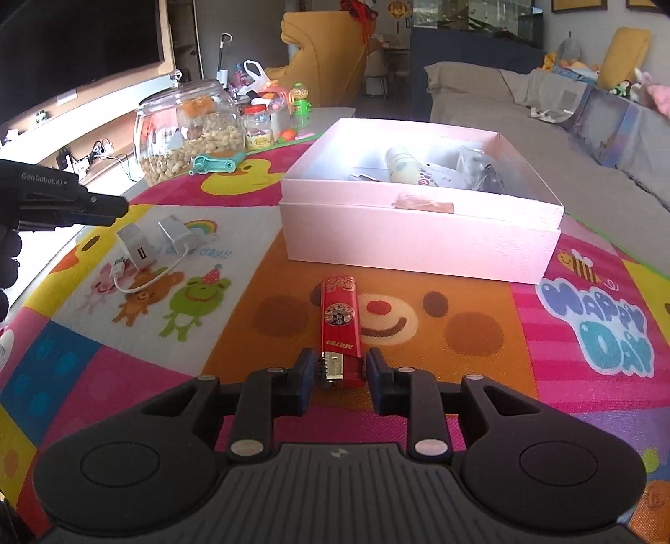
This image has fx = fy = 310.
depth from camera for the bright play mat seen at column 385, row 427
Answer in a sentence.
The camera depth at the bright play mat seen at column 385, row 427 is 14.3 centimetres.
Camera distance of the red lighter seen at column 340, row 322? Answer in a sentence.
The distance between the lens and the red lighter seen at column 340, row 322 is 18.0 centimetres.
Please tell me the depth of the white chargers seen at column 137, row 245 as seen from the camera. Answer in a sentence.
Looking through the camera, the white chargers seen at column 137, row 245 are about 23.9 centimetres away.
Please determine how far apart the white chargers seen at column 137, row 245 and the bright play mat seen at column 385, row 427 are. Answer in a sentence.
The distance separating the white chargers seen at column 137, row 245 and the bright play mat seen at column 385, row 427 is roughly 25.1 centimetres.
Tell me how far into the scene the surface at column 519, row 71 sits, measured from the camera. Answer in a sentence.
From the lens, the surface at column 519, row 71 is about 152.0 centimetres away.
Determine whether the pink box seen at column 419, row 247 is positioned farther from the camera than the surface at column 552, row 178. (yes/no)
no
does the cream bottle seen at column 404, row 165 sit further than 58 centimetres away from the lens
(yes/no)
no
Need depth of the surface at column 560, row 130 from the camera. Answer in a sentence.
The image puts the surface at column 560, row 130 at a depth of 95.1 centimetres.
